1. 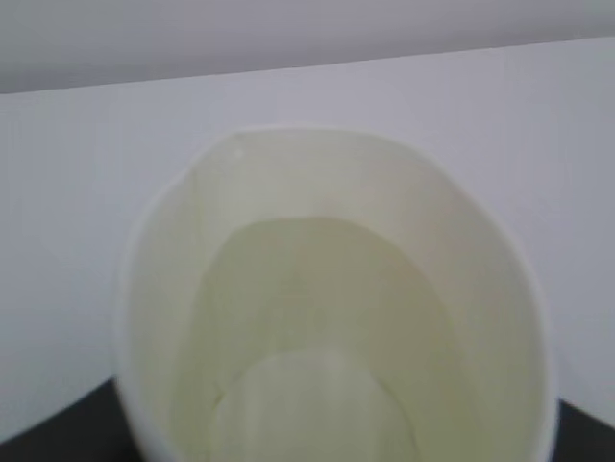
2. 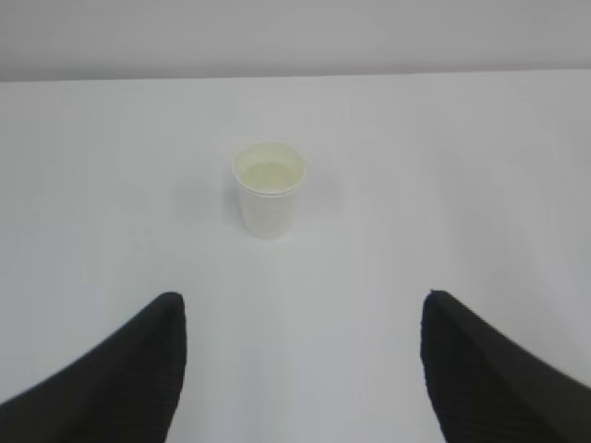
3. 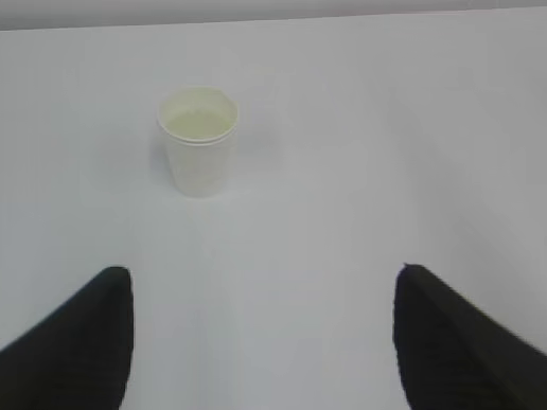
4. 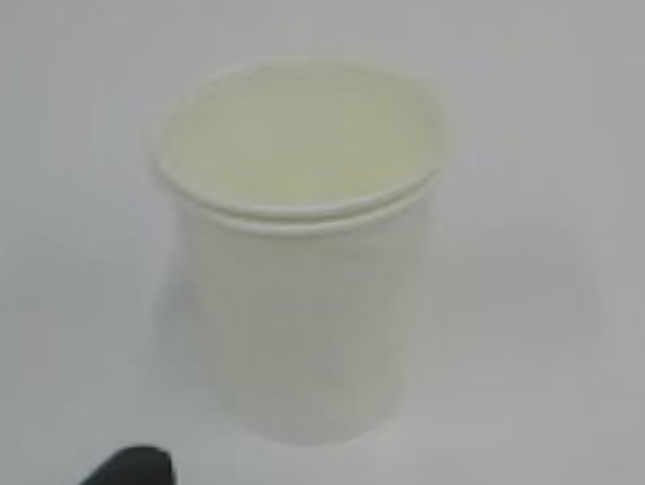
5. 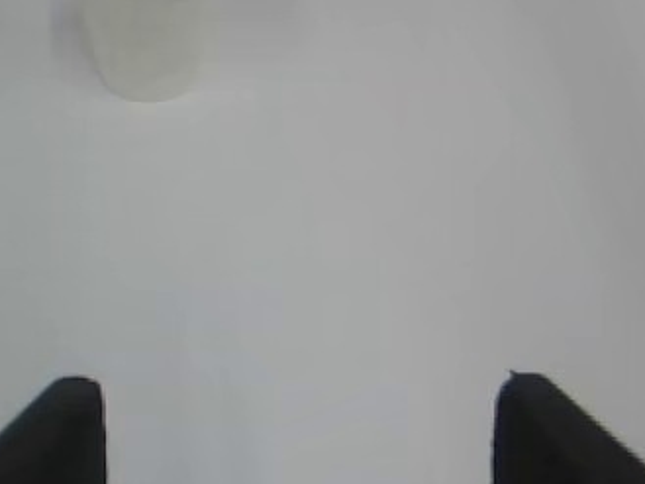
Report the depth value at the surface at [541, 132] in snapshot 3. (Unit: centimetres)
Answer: The depth is 56.1 cm.
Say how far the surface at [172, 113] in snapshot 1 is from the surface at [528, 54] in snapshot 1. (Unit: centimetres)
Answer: Approximately 23.6 cm.
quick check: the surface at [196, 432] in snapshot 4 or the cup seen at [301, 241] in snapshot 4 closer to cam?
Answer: The cup seen at [301, 241] in snapshot 4 is closest.
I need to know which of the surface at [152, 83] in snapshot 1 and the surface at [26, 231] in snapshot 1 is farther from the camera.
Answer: Farther: the surface at [152, 83] in snapshot 1
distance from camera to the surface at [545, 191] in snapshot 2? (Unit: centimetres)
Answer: 52.4 cm from the camera.
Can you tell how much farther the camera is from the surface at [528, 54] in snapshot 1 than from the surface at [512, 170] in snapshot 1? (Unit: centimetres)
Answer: The surface at [528, 54] in snapshot 1 is farther by 9.5 cm.
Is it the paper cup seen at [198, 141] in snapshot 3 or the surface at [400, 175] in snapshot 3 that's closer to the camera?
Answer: The nearer one is the paper cup seen at [198, 141] in snapshot 3.
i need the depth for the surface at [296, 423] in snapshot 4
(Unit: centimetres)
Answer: The surface at [296, 423] in snapshot 4 sits about 29.6 cm away.
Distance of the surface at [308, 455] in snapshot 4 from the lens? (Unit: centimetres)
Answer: It's about 29.7 cm away.
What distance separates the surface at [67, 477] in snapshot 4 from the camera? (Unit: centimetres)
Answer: 29.6 cm or so.
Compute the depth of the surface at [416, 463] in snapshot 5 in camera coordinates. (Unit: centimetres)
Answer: Looks like 36.9 cm.
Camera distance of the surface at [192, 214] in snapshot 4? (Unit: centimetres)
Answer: The depth is 25.7 cm.
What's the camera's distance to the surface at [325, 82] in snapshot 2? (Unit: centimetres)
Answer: Looks like 65.1 cm.
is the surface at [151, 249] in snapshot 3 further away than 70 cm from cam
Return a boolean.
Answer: False
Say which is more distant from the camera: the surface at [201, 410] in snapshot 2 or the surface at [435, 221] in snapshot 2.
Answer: the surface at [435, 221] in snapshot 2
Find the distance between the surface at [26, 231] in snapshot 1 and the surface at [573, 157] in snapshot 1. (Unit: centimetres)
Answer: About 25.4 cm, straight-line.
